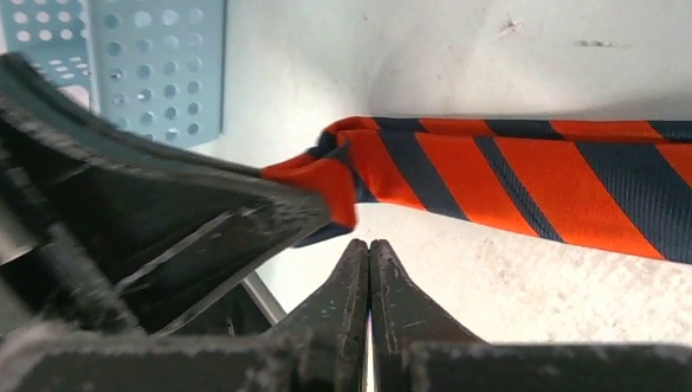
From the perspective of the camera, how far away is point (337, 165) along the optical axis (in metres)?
0.20

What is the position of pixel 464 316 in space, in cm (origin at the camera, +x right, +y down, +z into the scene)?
(5.4, 5.5, 23.2)

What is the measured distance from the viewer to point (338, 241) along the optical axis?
0.29m

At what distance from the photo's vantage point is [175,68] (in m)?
0.31

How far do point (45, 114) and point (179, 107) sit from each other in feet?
0.56

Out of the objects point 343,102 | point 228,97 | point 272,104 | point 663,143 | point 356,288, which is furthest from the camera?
point 228,97

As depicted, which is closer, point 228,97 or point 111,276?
point 111,276

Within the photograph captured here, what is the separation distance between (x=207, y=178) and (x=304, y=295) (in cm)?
17.9

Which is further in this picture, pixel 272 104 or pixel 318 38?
pixel 272 104

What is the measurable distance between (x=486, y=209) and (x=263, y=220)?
0.09 m

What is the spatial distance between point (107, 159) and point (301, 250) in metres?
0.18

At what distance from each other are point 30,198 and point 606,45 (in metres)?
0.18

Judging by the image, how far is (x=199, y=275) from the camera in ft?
0.61

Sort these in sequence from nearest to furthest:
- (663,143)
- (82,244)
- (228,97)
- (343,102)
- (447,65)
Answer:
(663,143), (82,244), (447,65), (343,102), (228,97)

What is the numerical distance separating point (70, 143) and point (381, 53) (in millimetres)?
131

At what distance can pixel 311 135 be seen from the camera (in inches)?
11.13

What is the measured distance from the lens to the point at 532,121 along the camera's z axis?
179 mm

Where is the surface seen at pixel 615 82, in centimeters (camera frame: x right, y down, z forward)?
(8.5, -3.6, 15.4)

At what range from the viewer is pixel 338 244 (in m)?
0.29

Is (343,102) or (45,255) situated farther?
(343,102)

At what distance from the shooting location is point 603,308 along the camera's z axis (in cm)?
17.8

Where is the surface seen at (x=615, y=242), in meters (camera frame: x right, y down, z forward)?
(0.084, 0.014, 0.154)

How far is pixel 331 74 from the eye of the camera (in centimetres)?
25.6
